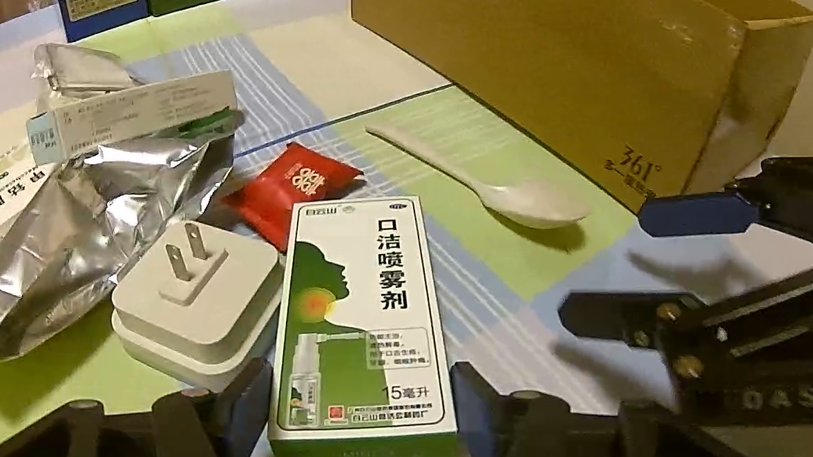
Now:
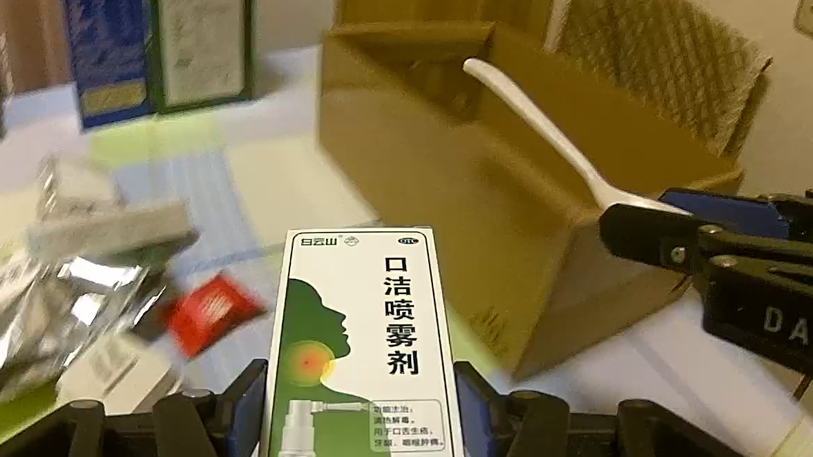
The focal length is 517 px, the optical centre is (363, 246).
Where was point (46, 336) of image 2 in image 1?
[76, 253]
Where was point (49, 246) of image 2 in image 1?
[65, 130]
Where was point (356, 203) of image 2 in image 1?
[419, 68]
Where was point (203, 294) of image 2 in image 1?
[280, 171]
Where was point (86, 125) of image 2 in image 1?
[71, 36]
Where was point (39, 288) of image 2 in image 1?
[57, 188]
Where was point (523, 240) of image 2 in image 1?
[679, 58]
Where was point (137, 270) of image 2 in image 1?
[192, 145]
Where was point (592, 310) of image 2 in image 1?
[730, 147]
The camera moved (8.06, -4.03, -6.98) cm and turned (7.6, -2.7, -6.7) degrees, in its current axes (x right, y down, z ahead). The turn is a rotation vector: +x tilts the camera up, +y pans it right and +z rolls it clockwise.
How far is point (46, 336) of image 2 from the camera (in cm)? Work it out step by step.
Same point in image 1: (76, 253)
Lens distortion: too large to triangulate
Depth by eye ≈ 27.4 cm
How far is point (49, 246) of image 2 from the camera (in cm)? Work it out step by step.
Same point in image 1: (65, 130)
Lens distortion: too large to triangulate
Depth by eye ≈ 29.2 cm
